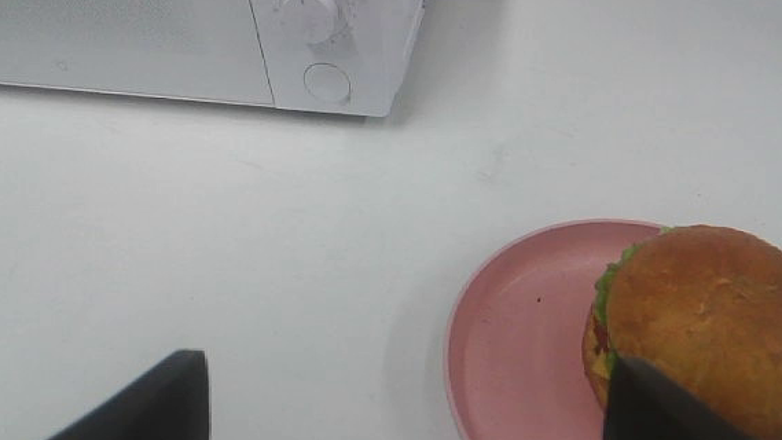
Of the statements the burger is nearer or the round button located at (326, 83) is nearer, regarding closeness to the lens, which one is an error?
Answer: the round button is nearer
Which side of the gripper, left or right, faces away from the burger in the camera image?
Answer: left
If this photo were mirrored top-to-bottom, would the round button located at (326, 83) appear on the left or right of the burger?
Answer: left
Which half of the photo would a careless crop have to discard to lose the part of the round pink plate located at (528, 413), left or right?
Answer: right
Splitting the image down the middle and listing items per half, on which half's list, right or left, does the round pink plate located at (528, 413) appear?
Answer: right
If a photographer sorted just the burger and the round button located at (326, 83) into near and far layers, would the round button located at (326, 83) go in the foreground or the background?
Answer: the background
